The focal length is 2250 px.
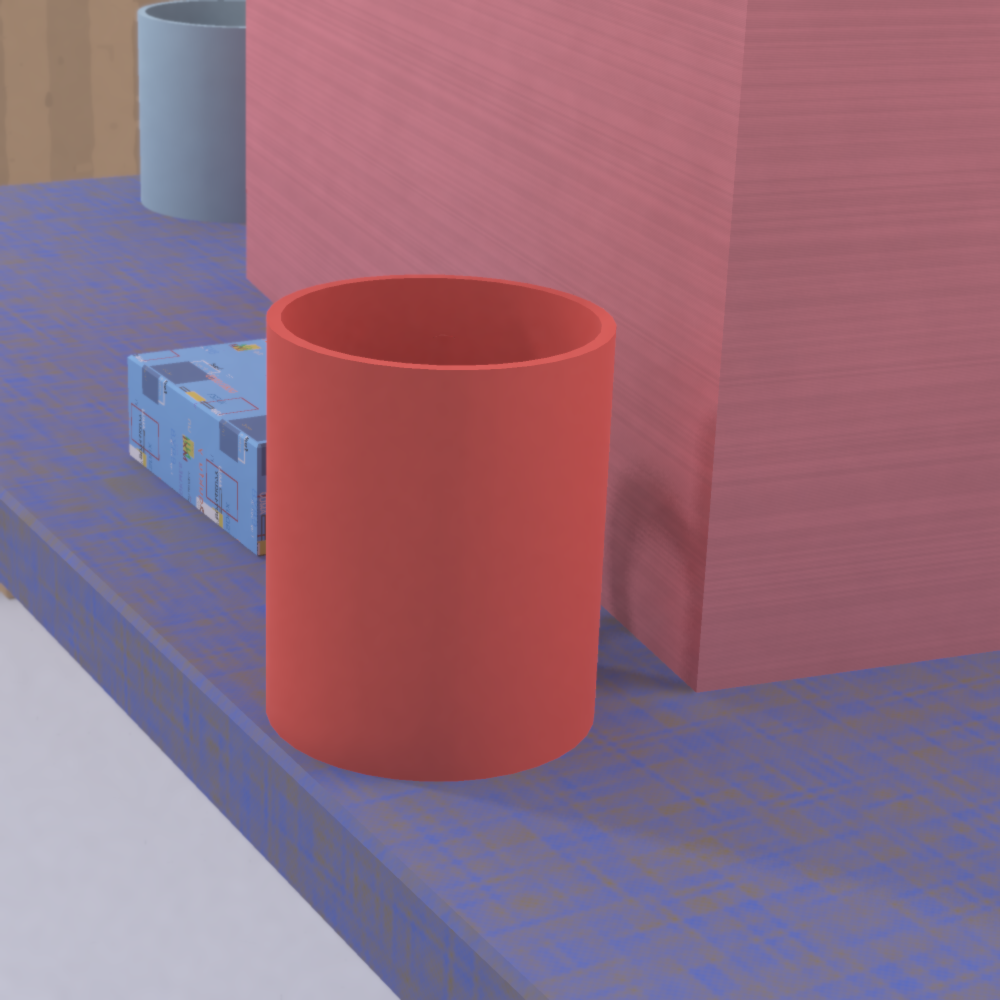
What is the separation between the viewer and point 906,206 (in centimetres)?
48.9

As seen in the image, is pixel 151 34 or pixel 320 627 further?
pixel 151 34

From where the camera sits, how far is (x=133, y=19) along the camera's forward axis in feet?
7.091

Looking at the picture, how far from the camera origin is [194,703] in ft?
1.683

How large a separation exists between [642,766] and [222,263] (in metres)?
0.434

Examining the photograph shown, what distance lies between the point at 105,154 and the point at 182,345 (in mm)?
1489

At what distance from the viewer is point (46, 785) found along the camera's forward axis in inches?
75.59

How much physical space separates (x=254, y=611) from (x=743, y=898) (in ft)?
0.549

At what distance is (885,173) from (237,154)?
47.5cm

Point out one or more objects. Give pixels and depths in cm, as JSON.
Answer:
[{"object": "mug", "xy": [435, 522], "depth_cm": 44.6}]

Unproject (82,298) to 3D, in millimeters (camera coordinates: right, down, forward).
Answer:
(-150, -72, 806)

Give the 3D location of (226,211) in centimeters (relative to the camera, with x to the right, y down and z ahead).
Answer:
(-11.2, -11.8, 92.1)

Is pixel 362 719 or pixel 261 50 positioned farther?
pixel 261 50

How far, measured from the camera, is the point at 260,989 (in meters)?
1.637

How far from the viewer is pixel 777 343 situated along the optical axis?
19.23 inches

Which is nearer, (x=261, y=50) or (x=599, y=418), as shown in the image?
(x=599, y=418)

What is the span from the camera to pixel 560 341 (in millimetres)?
493

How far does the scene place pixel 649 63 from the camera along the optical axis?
503mm
